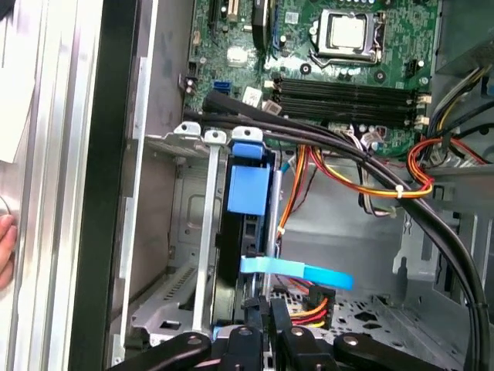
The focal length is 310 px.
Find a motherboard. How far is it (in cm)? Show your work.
Position in the image: (290, 58)
Opposite edges: (189, 56), (429, 80)
Apparent span = √((429 − 189)² + (80 − 56)²) = 241 px
Physical span ≈ 24.5 cm
Depth = focal length × physical span / apparent span = 310 × 24.5 / 241 = 31.5 cm
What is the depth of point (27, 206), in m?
0.343
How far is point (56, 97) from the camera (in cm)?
33.9
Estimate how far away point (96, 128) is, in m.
0.159
